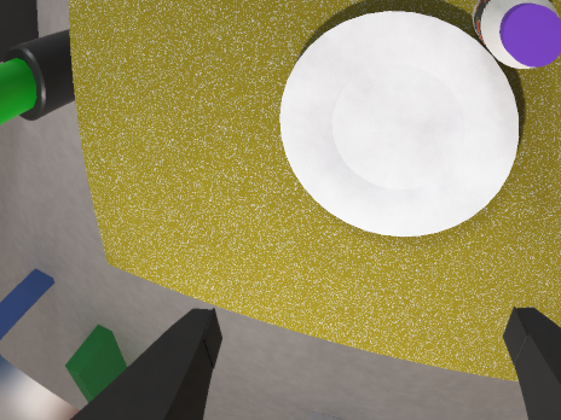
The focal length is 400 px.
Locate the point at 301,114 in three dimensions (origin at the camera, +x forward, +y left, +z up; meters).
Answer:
(0.295, -0.015, 0.072)

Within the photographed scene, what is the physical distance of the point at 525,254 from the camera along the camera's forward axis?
0.979ft

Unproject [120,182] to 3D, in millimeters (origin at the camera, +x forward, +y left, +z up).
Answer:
(424, 178, 29)

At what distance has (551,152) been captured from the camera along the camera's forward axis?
24.8 centimetres

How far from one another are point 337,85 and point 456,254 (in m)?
0.176

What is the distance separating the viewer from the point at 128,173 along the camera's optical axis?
411mm

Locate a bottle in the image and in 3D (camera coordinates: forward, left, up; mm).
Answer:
[519,27], at (143, -104, 82)

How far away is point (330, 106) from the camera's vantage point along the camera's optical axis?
290 mm

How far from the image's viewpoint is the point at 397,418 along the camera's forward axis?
1944 mm

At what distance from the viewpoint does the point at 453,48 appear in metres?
0.230

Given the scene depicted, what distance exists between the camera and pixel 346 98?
284mm

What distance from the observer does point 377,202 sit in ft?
1.030

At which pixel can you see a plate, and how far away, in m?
(399,123), 0.279 m
